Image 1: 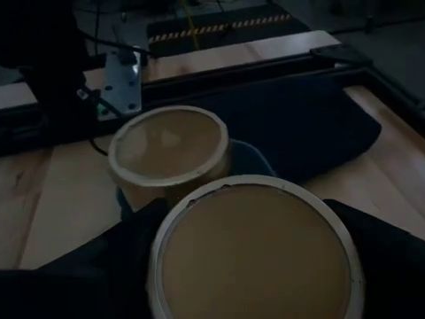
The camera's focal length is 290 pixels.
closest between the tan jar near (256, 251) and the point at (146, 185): tan jar near (256, 251)
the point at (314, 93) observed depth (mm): 287
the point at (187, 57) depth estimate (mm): 470
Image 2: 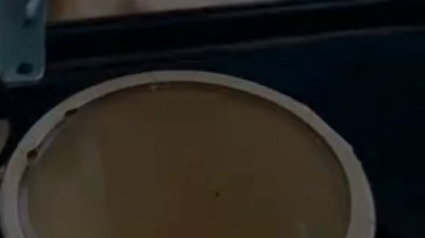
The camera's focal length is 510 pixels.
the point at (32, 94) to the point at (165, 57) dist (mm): 85
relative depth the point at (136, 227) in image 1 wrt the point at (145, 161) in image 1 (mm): -63
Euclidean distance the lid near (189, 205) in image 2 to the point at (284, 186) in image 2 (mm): 17
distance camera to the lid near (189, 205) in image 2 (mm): 93
